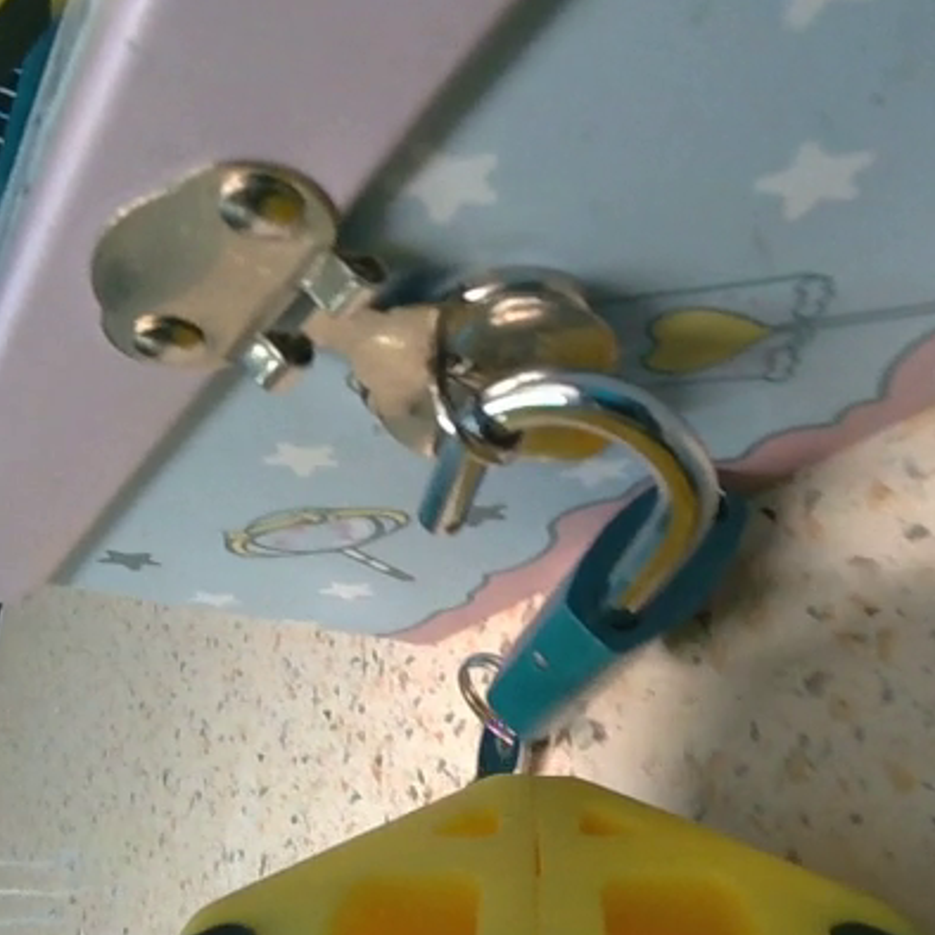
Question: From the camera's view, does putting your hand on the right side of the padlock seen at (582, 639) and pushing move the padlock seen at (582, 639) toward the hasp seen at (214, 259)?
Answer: yes

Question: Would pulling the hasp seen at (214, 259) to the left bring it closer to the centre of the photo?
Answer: no

